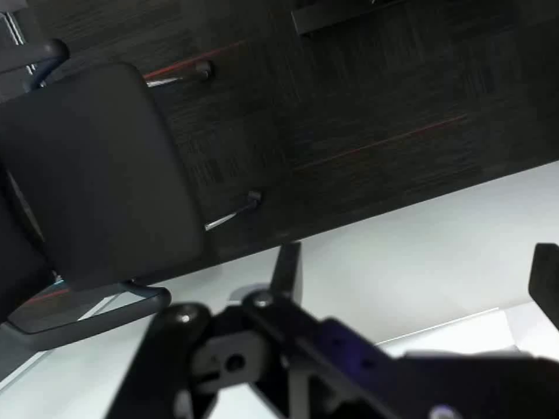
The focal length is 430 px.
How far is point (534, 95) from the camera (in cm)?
134.0
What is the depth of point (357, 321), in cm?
73.3
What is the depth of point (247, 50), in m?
1.360
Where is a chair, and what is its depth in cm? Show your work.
Location: (99, 181)
Opposite edges: (87, 70), (87, 337)
Size in pixels = 337 - 70 = 267 px
Real size ≈ 62.9 cm
Depth = focal length · real size / size in pixels = 430 · 62.9 / 267 = 101.3 cm
